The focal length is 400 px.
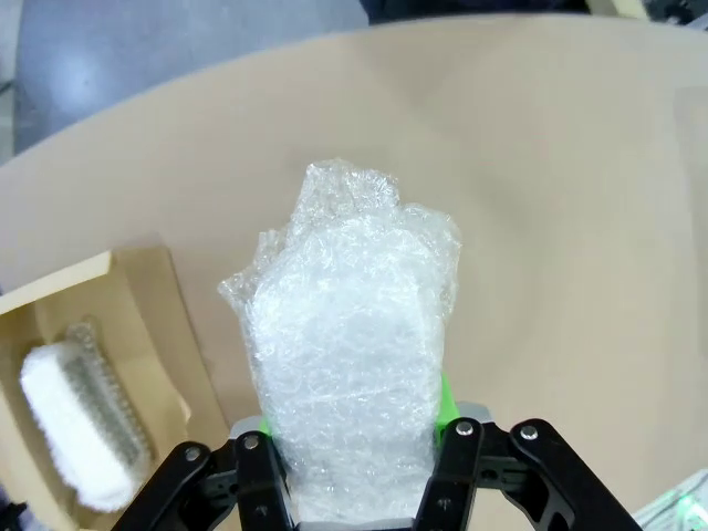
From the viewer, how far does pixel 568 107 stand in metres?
0.317

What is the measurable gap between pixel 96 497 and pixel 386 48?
469 mm

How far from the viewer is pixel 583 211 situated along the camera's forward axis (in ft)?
1.078

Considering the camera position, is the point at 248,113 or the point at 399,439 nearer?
the point at 399,439

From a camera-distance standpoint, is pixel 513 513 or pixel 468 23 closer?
pixel 468 23

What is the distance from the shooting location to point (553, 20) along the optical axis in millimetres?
307

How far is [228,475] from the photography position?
0.322 ft

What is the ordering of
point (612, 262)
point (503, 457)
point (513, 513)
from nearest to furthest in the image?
point (503, 457) → point (612, 262) → point (513, 513)

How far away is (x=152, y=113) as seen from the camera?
0.309 m

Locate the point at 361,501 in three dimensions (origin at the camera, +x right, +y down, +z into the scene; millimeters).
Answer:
(1, 71, 111)

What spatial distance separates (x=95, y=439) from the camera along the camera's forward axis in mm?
265

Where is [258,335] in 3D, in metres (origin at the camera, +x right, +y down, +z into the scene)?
(-0.026, 0.017, 0.102)

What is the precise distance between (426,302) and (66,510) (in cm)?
41.2

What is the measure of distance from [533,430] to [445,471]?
3.2 cm

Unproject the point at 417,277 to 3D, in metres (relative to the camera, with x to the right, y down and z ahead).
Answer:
(0.015, 0.001, 0.100)

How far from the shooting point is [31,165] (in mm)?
310

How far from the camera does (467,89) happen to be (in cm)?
31.4

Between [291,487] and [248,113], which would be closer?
[291,487]

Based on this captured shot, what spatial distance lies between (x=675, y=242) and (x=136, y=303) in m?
0.502

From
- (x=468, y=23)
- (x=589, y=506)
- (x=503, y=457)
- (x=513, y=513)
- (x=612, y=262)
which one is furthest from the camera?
(x=513, y=513)

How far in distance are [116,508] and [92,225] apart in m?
0.263

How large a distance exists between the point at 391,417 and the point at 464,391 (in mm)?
263

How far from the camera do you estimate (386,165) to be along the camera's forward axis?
12.61 inches
